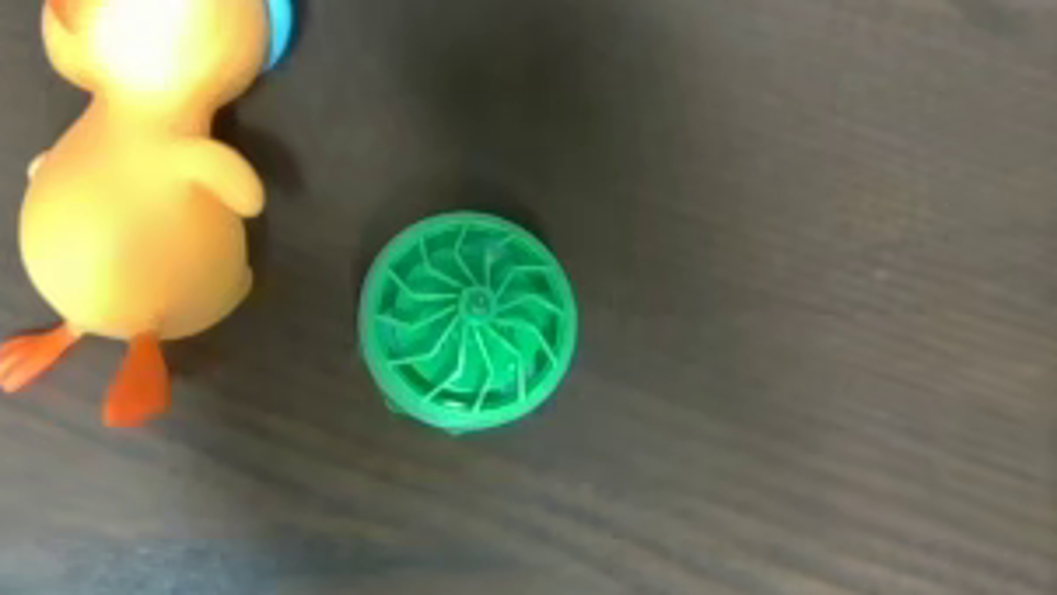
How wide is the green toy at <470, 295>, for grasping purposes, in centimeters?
5.1 cm.
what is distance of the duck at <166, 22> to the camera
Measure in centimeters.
25.5 cm.
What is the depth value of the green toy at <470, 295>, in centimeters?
26.5 cm.
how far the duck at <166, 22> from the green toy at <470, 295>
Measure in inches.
3.7 in.
